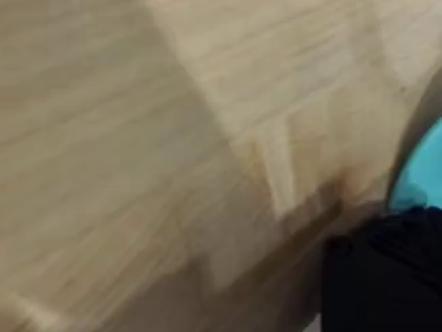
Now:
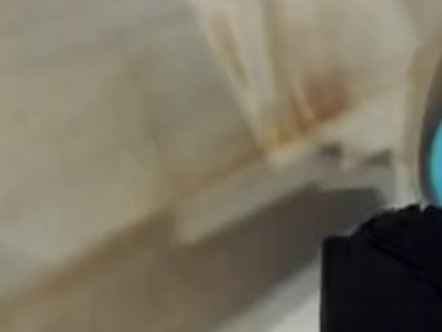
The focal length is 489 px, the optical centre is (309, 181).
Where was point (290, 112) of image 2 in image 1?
[305, 213]
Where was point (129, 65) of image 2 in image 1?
[169, 204]
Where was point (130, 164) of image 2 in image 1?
[164, 299]
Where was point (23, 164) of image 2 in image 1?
[64, 326]
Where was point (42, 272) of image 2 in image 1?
out of view
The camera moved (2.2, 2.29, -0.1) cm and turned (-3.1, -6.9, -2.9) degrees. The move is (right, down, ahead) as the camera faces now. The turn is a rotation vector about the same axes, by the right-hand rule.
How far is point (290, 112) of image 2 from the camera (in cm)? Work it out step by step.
In image 1: (305, 213)
Lens distortion: small
With the camera's turn undone = (305, 213) rotated by (3.1, 6.9, 2.9) degrees = (363, 188)
Disparity in y = 188 - 112 = 76 px
Pixels from centre = 188 - 181 = 7 px
Depth = (focal length * move down - pixels from centre * move ahead) / disparity = (489 * 2.29 - 7 * (-0.1)) / 76 = (1119.81 - (-0.7)) / 76 = 1120.51 / 76 = 14.7 cm
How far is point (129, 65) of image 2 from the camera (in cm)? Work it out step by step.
In image 1: (169, 204)
Lens distortion: small
With the camera's turn undone = (169, 204) rotated by (3.1, 6.9, 2.9) degrees = (231, 172)
Disparity in y = 172 - 65 = 107 px
Pixels from centre = 172 - 181 = -9 px
Depth = (focal length * move down - pixels from centre * move ahead) / disparity = (489 * 2.29 - (-9) * (-0.1)) / 107 = (1119.81 - 0.9) / 107 = 1118.91 / 107 = 10.5 cm
